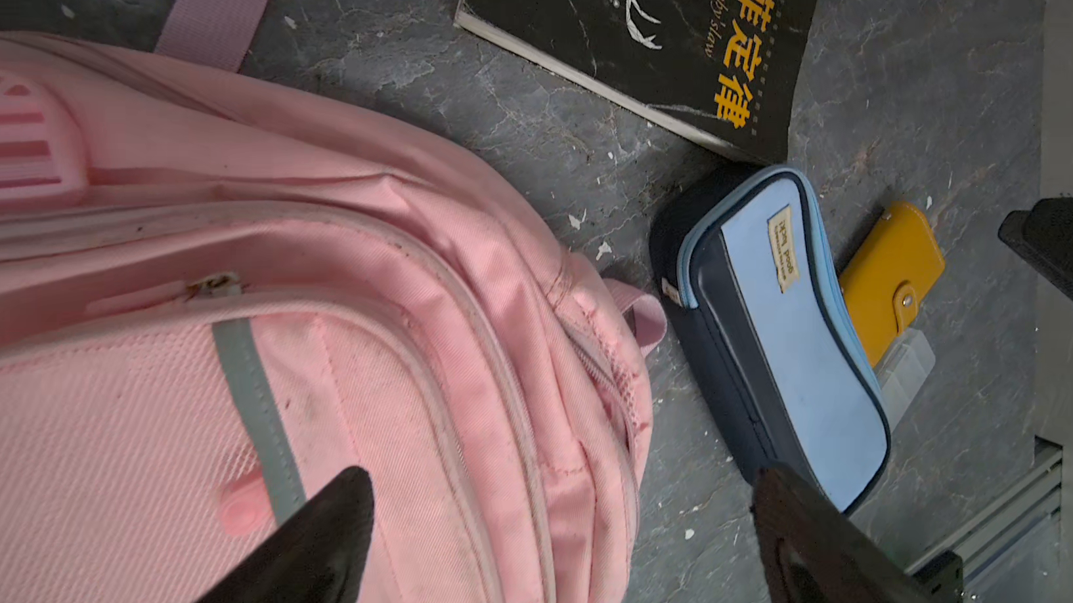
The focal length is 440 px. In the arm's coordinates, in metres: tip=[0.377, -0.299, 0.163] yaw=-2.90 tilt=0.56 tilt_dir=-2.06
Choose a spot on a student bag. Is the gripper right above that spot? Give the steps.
Student bag: at (140, 380)
Going straight down, the gripper lands at: (471, 363)
Offset right in the image ≈ -0.100 m
Offset up in the image ≈ 0.010 m, ignoring height (the point only appears below the landing spot because of the viewpoint)
Image right, in the arm's axes = (cos(yaw), sin(yaw)) = (cos(-2.90), sin(-2.90)) = (-0.971, -0.239)
Image up, in the arm's axes = (-sin(yaw), cos(yaw)) = (0.239, -0.971)
Move = offset right × image right + offset up × image up = -0.100 × (-0.971, -0.239) + 0.010 × (0.239, -0.971) = (0.099, 0.014) m
Goal = tip + move = (0.377, -0.299) + (0.099, 0.014) = (0.476, -0.285) m
Distance to move = √(0.099² + 0.014²) = 0.100 m
Lined up (within 0.02 m)? 0.100 ≥ 0.02, so no
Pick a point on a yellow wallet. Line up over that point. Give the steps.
Yellow wallet: at (892, 272)
Going straight down, the gripper lands at: (471, 363)
Offset right in the image ≈ 0.327 m
Offset up in the image ≈ 0.017 m
Image right, in the arm's axes = (cos(yaw), sin(yaw)) = (cos(-2.90), sin(-2.90)) = (-0.971, -0.239)
Image up, in the arm's axes = (-sin(yaw), cos(yaw)) = (0.239, -0.971)
Move = offset right × image right + offset up × image up = 0.327 × (-0.971, -0.239) + 0.017 × (0.239, -0.971) = (-0.313, -0.095) m
Goal = tip + move = (0.377, -0.299) + (-0.313, -0.095) = (0.064, -0.394) m
Distance to move = √((-0.313)² + (-0.095)²) = 0.327 m
Lined up already (within 0.02 m)? 0.327 ≥ 0.02, so no
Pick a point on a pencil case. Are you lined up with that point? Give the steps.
Pencil case: at (795, 361)
Going straight down, the gripper lands at: (471, 363)
Offset right in the image ≈ 0.210 m
Offset up in the image ≈ -0.029 m
Image right, in the arm's axes = (cos(yaw), sin(yaw)) = (cos(-2.90), sin(-2.90)) = (-0.971, -0.239)
Image up, in the arm's axes = (-sin(yaw), cos(yaw)) = (0.239, -0.971)
Move = offset right × image right + offset up × image up = 0.210 × (-0.971, -0.239) + (-0.029) × (0.239, -0.971) = (-0.211, -0.022) m
Goal = tip + move = (0.377, -0.299) + (-0.211, -0.022) = (0.166, -0.321) m
Distance to move = √((-0.211)² + (-0.022)²) = 0.212 m
Lined up (within 0.02 m)? 0.212 ≥ 0.02, so no
